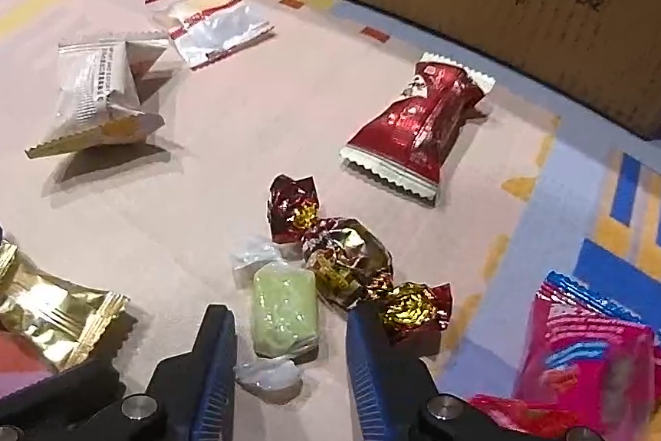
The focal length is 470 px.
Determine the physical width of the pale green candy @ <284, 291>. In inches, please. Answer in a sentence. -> The pale green candy @ <284, 291> has a width of 0.7in.
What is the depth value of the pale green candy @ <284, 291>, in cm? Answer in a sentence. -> The distance between the lens and the pale green candy @ <284, 291> is 12.5cm.
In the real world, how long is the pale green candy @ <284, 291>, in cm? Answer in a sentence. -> The actual length of the pale green candy @ <284, 291> is close to 2.5cm.
